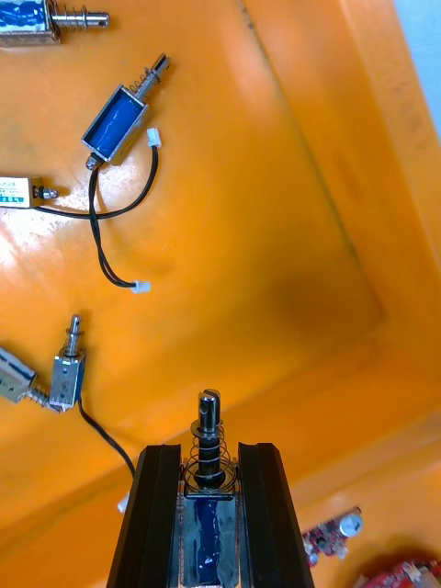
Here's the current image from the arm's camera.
Of pixel (205, 561) and pixel (50, 152), the one with the larger depth is pixel (50, 152).
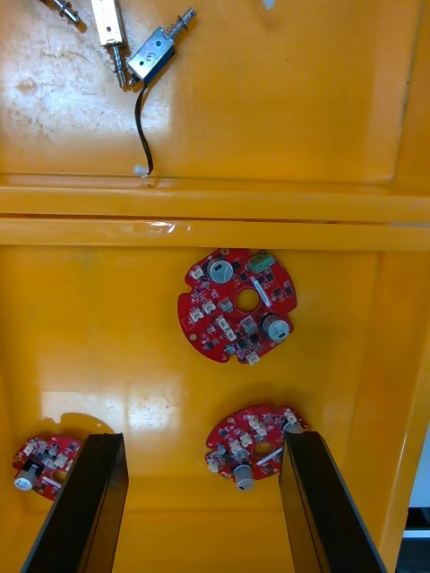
Of pixel (164, 133) and pixel (256, 406), the one with the larger depth is pixel (256, 406).
